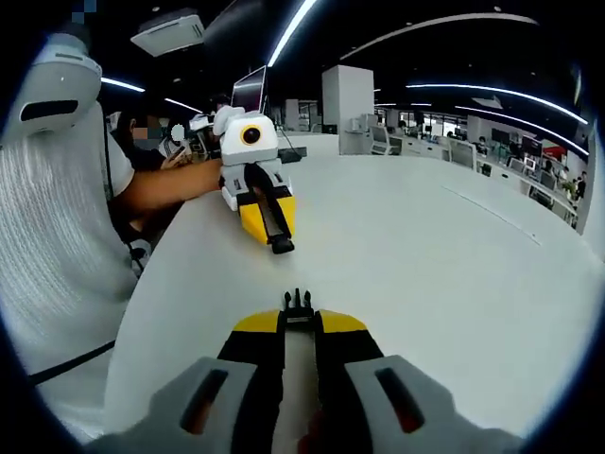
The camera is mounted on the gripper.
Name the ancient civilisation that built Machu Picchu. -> The Inca
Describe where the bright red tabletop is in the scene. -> The tabletop is white rather than red, and it fills much of the middle of the scene.
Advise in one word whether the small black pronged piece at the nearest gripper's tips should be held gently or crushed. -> Gently
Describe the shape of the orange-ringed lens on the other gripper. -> The lens is round, with a dark centre.
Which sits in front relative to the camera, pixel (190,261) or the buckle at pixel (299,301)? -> The buckle at pixel (299,301)
